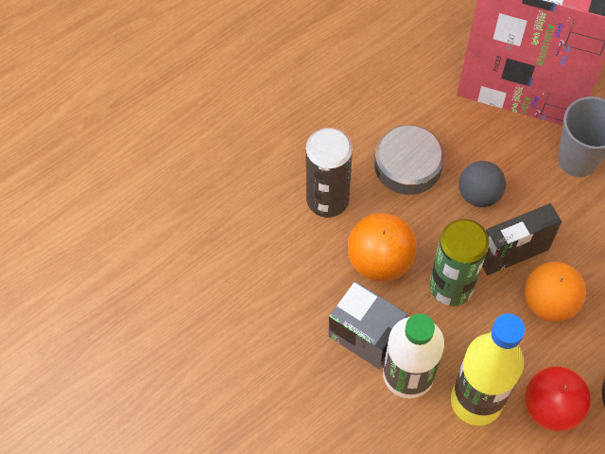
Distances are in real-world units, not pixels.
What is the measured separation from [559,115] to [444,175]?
16.6cm

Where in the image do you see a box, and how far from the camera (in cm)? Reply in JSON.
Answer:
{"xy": [521, 238], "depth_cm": 127.9}

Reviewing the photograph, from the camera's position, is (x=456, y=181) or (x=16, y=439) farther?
(x=456, y=181)

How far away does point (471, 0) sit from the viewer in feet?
4.992

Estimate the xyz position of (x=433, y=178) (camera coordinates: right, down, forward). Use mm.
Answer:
(160, -60, 1371)

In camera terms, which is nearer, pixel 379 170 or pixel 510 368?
pixel 510 368

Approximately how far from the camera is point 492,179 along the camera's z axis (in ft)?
4.394

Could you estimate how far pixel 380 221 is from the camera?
4.252 feet

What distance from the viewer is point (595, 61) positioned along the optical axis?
1.299 m

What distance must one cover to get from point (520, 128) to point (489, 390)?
41.8cm

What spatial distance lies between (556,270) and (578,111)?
0.213 metres

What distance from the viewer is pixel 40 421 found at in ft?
4.167

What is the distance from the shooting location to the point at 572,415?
3.978 ft

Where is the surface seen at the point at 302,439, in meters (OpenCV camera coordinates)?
(-0.001, 0.239, 1.259)

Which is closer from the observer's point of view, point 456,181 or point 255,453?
point 255,453

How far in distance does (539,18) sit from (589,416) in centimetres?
45.4

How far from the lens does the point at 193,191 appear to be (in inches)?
55.00

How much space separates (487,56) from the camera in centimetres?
135.9

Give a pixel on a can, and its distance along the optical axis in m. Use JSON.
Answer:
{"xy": [458, 262], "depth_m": 1.211}
